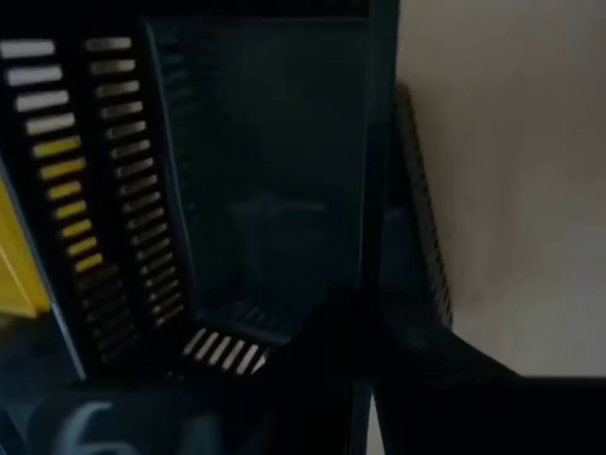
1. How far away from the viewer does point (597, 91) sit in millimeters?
156
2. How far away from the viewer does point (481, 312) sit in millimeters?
220
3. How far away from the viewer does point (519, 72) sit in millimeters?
170
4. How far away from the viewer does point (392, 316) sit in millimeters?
80
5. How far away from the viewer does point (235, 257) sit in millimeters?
183
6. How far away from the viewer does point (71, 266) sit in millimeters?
154
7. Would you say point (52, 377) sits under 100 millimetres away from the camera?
no
